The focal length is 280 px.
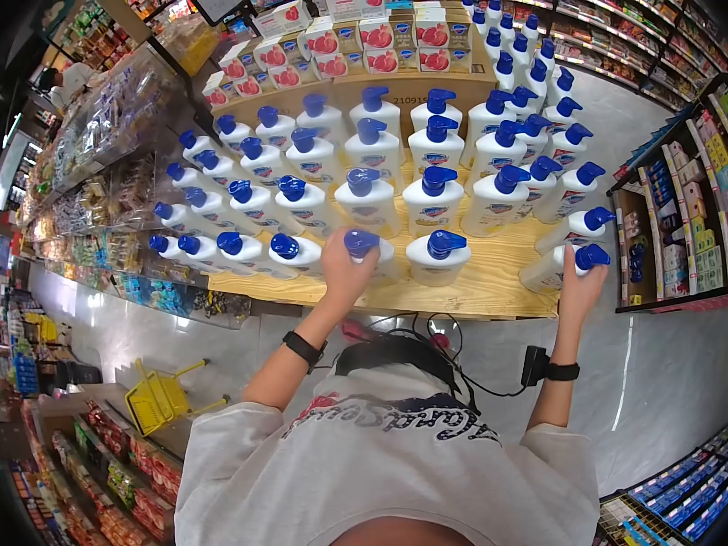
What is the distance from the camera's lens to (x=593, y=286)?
0.326 meters

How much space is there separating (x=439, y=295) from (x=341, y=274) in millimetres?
268

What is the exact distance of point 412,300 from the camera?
60.6 centimetres

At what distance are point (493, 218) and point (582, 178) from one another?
0.207 m

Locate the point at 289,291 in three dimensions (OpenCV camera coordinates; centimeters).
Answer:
(-17.9, 4.5, 65.9)

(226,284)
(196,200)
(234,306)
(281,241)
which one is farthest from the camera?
(234,306)

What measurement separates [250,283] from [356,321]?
820mm

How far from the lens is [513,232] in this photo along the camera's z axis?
1.943 feet

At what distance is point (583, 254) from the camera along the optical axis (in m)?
0.337

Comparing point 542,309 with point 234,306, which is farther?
point 234,306

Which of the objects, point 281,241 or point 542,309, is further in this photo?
point 542,309

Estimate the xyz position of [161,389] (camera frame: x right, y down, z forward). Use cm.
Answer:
(-102.4, 58.8, 104.4)

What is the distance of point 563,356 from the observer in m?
0.341

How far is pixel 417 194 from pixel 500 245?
277mm

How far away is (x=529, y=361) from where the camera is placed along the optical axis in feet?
1.302

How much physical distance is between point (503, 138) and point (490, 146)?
0.031m

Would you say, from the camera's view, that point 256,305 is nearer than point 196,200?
No

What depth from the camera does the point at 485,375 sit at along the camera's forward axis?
54.52 inches

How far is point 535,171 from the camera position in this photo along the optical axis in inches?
15.69

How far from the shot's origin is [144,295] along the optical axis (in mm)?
1062

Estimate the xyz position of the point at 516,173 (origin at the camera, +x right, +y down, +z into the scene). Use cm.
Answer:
(23.3, -15.3, 36.5)

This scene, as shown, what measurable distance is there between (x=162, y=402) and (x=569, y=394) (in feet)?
5.219

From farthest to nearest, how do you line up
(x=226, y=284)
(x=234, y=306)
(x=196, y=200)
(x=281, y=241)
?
1. (x=234, y=306)
2. (x=226, y=284)
3. (x=196, y=200)
4. (x=281, y=241)
